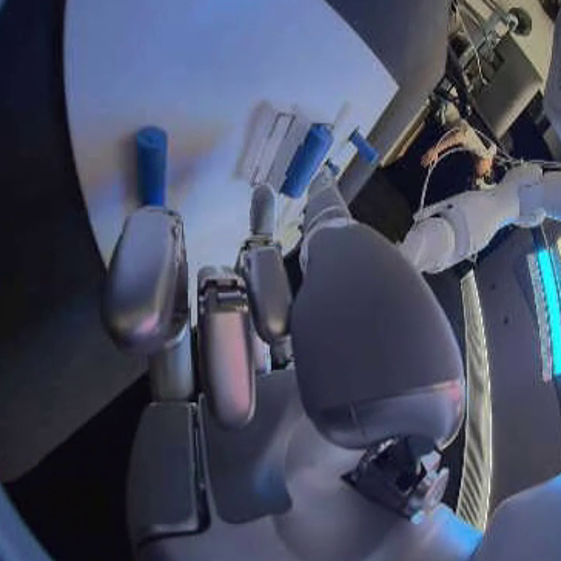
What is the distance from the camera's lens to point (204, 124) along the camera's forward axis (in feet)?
0.320

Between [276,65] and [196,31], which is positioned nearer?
[196,31]

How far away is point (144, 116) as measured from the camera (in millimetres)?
70

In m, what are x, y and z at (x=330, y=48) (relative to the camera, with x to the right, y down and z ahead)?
(0.033, -0.133, 0.107)

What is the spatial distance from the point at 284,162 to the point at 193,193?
0.250 ft

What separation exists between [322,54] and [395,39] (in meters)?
0.125

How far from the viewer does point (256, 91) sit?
103mm

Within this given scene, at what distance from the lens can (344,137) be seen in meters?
0.234

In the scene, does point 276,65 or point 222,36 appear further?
point 276,65

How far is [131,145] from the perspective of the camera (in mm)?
76

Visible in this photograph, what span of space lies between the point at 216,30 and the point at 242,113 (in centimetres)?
4.9

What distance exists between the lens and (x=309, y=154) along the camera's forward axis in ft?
0.508

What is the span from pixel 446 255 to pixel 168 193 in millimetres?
408

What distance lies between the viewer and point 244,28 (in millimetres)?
67

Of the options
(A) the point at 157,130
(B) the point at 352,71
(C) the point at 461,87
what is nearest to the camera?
(A) the point at 157,130

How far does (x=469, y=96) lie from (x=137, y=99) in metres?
0.875

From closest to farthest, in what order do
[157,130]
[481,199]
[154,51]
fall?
[154,51], [157,130], [481,199]

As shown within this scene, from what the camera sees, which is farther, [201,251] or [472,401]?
[472,401]

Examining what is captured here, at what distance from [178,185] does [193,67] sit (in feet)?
0.199

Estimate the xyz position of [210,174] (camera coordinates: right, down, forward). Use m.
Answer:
(-0.050, -0.057, 0.132)

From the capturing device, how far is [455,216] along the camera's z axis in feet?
0.950

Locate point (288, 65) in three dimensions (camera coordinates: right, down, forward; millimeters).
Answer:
(2, -108, 101)

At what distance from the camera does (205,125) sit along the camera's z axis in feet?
0.325
